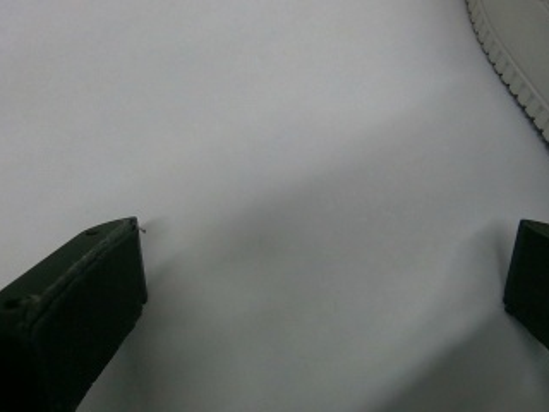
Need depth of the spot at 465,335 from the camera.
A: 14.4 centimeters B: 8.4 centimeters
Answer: B
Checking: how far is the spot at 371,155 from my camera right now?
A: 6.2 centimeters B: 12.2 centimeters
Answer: B
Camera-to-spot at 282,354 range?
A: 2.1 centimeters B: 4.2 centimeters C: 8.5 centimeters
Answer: C
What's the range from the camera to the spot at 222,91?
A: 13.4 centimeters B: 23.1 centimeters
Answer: A
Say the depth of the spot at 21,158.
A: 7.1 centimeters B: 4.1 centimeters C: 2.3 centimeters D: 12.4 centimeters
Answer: D
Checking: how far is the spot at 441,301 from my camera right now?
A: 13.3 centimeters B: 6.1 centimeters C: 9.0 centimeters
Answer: C
